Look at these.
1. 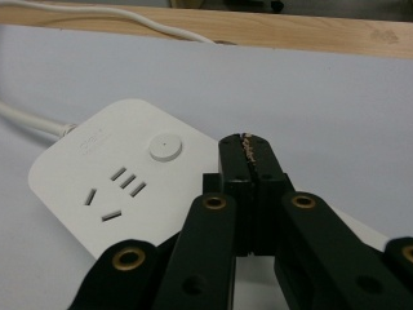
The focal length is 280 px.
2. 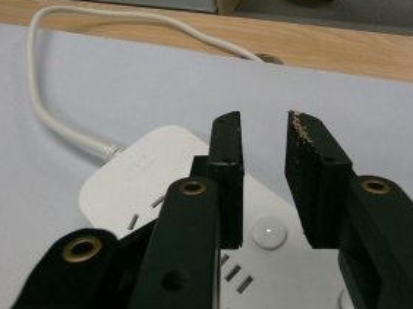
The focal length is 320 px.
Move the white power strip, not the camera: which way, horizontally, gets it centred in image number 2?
left
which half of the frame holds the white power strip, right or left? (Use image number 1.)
left
